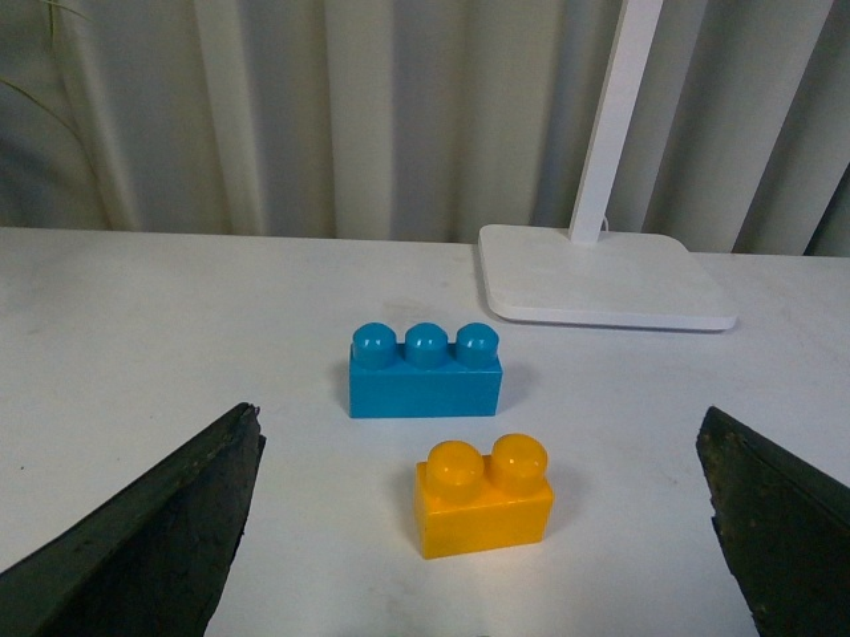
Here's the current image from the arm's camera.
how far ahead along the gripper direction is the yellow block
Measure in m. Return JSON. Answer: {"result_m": 0.094}
